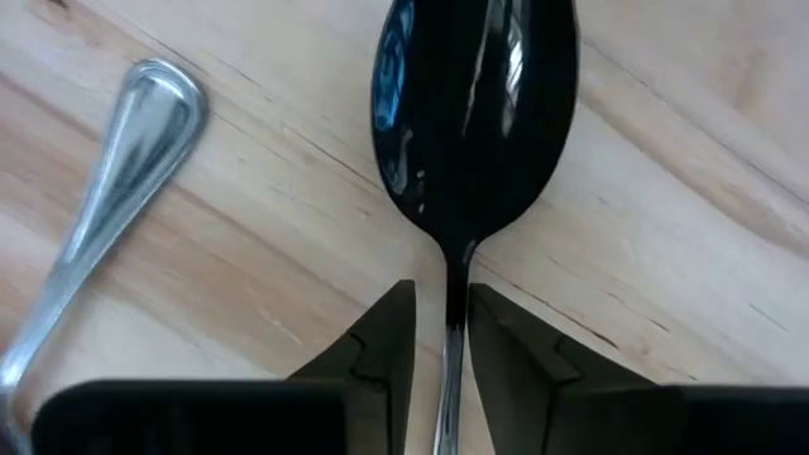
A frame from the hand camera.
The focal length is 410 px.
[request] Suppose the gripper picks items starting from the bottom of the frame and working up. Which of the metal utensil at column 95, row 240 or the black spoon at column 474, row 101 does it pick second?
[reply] the black spoon
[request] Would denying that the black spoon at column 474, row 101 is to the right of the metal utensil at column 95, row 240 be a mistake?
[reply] yes
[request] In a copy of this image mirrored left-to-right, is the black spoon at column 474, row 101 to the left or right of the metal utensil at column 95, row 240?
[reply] left
